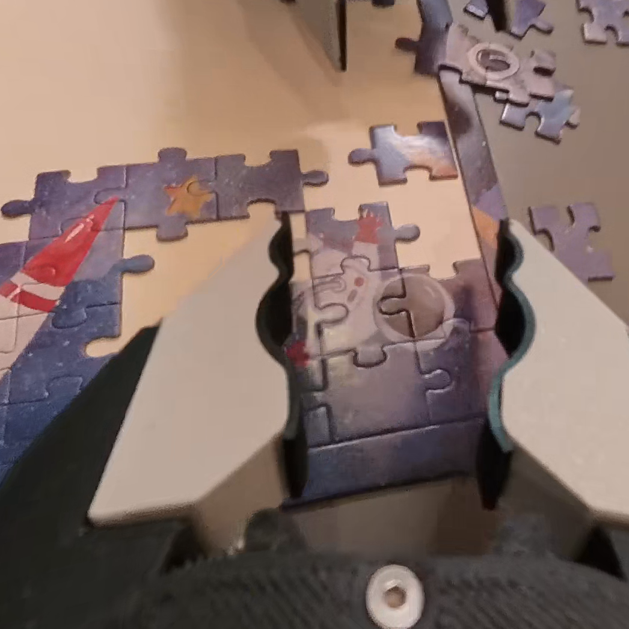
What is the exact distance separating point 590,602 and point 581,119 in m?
0.197

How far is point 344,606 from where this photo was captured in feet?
0.173

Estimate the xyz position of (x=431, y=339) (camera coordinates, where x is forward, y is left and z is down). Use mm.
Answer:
(163, -42, 8)

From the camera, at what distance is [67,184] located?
19.0cm

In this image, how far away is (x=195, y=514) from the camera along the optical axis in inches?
2.69

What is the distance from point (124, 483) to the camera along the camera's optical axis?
2.86 inches

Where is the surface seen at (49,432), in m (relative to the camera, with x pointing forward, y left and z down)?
(0.081, 0.037, 0.016)

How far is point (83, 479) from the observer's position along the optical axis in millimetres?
74

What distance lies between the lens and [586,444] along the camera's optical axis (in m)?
0.066

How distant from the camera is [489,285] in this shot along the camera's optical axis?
6.55 inches

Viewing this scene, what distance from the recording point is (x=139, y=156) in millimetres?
192

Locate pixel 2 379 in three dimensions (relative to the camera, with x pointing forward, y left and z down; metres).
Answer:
(0.172, 0.092, 0.018)

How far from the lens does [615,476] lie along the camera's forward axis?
62 mm

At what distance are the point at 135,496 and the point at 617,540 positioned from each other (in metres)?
0.061
